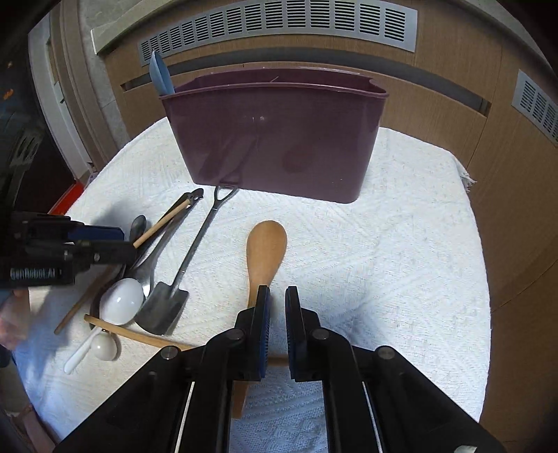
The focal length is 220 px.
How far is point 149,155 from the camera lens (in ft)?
0.898

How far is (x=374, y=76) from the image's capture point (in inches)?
9.40

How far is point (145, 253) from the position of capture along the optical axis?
0.165 metres

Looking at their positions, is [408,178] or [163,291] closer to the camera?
[163,291]

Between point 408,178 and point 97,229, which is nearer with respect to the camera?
point 97,229

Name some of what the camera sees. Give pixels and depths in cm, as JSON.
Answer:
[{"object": "blue spatula", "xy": [159, 75], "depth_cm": 11.9}, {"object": "purple caddy", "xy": [279, 139], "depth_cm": 15.2}, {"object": "wooden spoon", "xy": [267, 247], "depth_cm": 15.7}]

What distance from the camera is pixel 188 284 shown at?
0.482ft

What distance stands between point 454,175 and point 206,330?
0.339 metres

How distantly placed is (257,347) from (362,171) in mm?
149

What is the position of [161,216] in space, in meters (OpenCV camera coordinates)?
(-0.116, -0.020, 0.191)

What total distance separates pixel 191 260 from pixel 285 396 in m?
0.119

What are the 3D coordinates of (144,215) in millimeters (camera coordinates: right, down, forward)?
(-139, -22, 193)

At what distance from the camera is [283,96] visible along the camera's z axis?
0.121 meters

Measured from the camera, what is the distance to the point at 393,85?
0.771ft

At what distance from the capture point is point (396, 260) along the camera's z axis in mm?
149

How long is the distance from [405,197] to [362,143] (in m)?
0.092

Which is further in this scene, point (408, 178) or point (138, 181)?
point (138, 181)

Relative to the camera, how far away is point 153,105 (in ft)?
1.410
